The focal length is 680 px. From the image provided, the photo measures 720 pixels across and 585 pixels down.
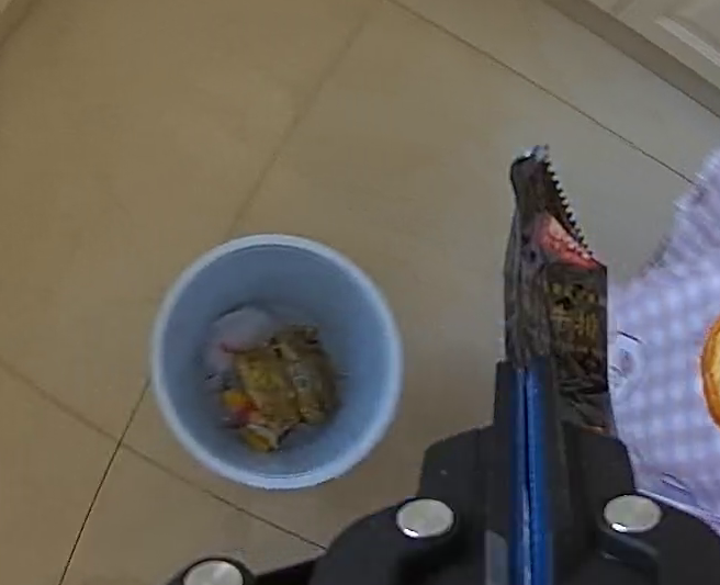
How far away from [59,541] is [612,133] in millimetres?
1066

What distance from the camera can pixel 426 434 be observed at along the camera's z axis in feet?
3.002

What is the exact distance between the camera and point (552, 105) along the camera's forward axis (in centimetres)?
104.8

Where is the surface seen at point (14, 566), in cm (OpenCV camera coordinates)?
(-49.2, 37.9, 79.0)

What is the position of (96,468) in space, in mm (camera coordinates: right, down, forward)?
(-360, 236, 836)

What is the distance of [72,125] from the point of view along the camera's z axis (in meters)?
0.911

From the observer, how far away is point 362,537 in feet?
0.265

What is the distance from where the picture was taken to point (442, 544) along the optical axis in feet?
0.263

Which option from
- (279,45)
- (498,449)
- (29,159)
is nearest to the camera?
(498,449)

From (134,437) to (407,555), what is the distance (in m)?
0.850

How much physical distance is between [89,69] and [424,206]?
1.817ft

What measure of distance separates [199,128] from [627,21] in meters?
0.715

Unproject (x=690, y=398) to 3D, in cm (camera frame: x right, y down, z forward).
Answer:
(23.2, 8.2, 43.9)

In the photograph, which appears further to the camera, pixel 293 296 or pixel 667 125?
pixel 667 125

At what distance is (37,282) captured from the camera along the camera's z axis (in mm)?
865

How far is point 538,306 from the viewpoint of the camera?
129mm

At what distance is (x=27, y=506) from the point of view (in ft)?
2.653

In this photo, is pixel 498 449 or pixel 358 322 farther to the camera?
pixel 358 322

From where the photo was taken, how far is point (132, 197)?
2.985 feet

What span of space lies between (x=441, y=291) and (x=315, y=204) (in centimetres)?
21.7

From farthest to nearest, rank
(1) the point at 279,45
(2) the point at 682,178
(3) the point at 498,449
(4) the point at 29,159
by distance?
(2) the point at 682,178 → (1) the point at 279,45 → (4) the point at 29,159 → (3) the point at 498,449

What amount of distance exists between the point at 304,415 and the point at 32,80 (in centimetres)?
63.4

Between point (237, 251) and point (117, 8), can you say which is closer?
point (237, 251)
